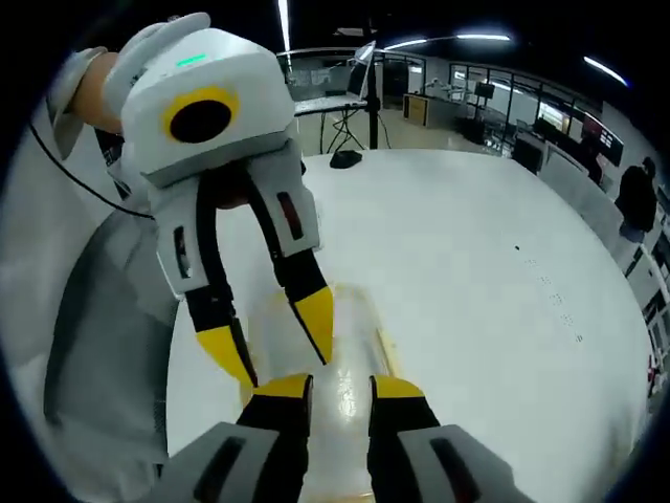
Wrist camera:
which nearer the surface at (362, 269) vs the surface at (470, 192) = The surface at (362, 269).
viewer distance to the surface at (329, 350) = 4.9 inches.
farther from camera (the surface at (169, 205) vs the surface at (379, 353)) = The surface at (379, 353).
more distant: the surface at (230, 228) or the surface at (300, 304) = The surface at (230, 228).
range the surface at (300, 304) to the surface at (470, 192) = 20.2 inches.
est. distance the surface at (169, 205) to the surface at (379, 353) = 8.9 inches.
